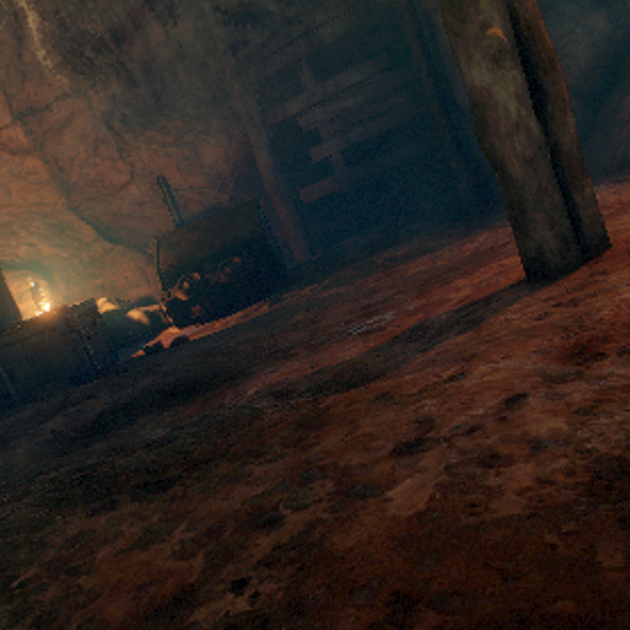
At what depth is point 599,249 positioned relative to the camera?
4.42 metres

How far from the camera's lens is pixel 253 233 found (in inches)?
363

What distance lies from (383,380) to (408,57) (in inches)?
386

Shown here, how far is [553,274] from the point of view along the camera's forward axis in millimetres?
4302

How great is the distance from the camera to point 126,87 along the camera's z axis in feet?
41.3

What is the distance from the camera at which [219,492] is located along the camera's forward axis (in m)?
2.45

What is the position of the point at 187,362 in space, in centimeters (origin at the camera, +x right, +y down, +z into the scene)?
(-108, 40, 614)

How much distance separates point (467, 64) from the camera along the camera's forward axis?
4.19m

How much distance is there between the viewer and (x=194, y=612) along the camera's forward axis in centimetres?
175

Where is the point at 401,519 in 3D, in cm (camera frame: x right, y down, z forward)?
(22, 52, 185)

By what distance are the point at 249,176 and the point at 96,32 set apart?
3337mm

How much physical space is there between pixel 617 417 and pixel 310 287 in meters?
6.34

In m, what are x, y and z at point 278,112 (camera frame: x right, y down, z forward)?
(-0.58, -3.20, 11.55)

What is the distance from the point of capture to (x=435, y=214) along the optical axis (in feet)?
36.8

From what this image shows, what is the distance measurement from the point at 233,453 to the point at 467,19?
282 centimetres

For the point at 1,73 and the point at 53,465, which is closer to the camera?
the point at 53,465

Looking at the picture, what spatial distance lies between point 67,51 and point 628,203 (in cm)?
912

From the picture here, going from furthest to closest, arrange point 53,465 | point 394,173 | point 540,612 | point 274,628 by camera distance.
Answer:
point 394,173
point 53,465
point 274,628
point 540,612

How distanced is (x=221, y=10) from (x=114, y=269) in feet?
15.0

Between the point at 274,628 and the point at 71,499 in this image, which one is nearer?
the point at 274,628

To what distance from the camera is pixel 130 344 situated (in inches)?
390

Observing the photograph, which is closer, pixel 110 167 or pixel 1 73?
pixel 1 73

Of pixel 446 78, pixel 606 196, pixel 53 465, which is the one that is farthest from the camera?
pixel 446 78
